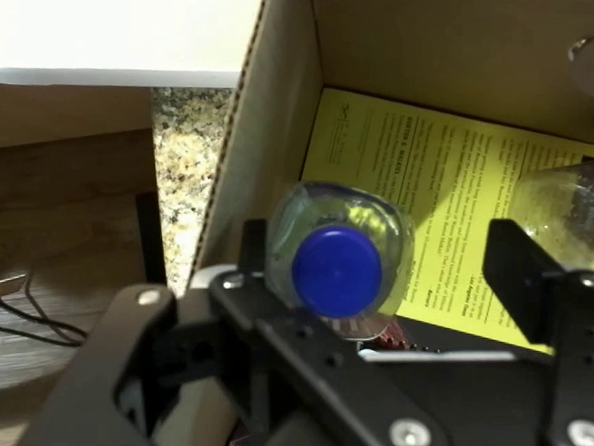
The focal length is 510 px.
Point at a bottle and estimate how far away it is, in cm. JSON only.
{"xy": [341, 235], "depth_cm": 17.5}
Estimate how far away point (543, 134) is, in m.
0.334
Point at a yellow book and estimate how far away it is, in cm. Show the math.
Position in the image: (442, 163)
Edges: (425, 322), (472, 120)
Span in the image = sqrt((472 - 425)^2 + (322 - 120)^2) = 207 px
Physical span: about 13.8 cm
Distance from the camera = focal length * physical span / span in the image = 510 * 13.8 / 207 = 34.0 cm
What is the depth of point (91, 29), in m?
0.407
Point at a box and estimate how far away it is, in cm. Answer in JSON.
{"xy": [557, 41], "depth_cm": 18.9}
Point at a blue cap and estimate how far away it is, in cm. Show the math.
Position in the image: (335, 266)
Edges: (337, 226), (337, 318)
Span in the image = 318 - 226 = 92 px
Physical span: about 3.2 cm
Distance from the camera = focal length * physical span / span in the image = 510 * 3.2 / 92 = 17.7 cm
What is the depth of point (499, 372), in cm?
9.3
